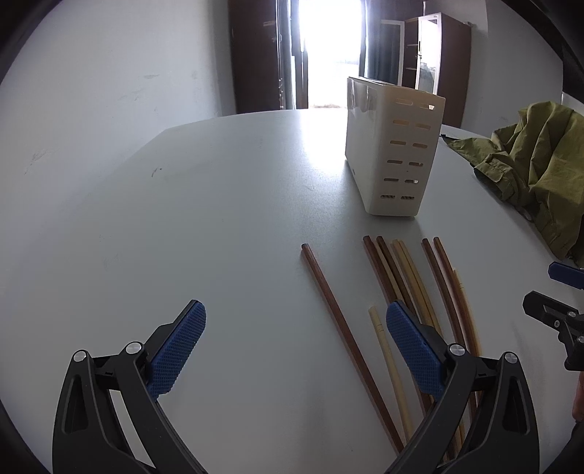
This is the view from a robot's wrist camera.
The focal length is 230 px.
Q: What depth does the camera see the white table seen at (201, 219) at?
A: 28.2cm.
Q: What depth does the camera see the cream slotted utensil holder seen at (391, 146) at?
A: 20.5cm.
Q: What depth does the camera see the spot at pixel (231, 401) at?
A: 12.8cm.
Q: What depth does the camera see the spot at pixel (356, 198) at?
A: 30.4cm.
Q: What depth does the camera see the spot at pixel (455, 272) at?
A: 20.1cm.
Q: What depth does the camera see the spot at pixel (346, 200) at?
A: 30.2cm.
